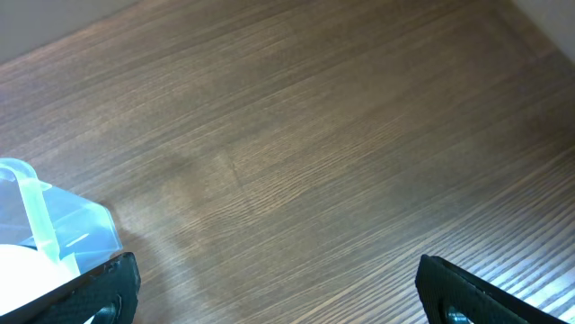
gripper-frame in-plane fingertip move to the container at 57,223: 20 centimeters left and 9 centimeters down
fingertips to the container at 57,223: 26 centimeters
